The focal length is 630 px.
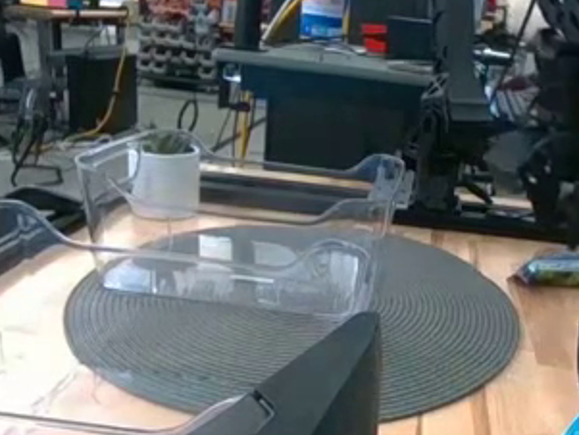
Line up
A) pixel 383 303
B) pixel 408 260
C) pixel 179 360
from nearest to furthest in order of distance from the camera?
1. pixel 179 360
2. pixel 383 303
3. pixel 408 260

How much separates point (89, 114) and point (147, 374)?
10.639 feet

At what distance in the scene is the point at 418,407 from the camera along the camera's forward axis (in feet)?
1.226

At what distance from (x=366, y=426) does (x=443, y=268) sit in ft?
1.587

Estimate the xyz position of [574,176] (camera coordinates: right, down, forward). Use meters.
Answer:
(0.260, -0.039, 0.535)

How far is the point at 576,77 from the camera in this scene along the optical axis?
1.580 ft

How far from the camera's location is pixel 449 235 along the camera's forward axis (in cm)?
62.7

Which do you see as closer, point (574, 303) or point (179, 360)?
point (179, 360)

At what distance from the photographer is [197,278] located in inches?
18.97

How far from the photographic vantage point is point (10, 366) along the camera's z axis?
402mm

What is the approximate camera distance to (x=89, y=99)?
3426mm

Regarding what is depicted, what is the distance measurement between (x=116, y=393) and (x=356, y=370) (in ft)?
1.058

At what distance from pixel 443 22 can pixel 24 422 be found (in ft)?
1.594

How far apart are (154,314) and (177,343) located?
41 mm

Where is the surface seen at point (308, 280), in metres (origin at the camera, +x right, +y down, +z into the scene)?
(0.016, 0.047, 0.474)

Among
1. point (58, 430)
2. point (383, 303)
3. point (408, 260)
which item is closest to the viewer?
point (58, 430)

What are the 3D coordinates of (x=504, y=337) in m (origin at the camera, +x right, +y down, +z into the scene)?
(0.162, 0.091, 0.449)

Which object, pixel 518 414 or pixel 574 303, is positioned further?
pixel 574 303

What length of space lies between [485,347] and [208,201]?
0.330 m

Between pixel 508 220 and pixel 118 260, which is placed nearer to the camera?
pixel 118 260

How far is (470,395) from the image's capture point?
0.385 meters

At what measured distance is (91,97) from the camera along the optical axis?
135.01 inches

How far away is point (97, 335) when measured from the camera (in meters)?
0.433
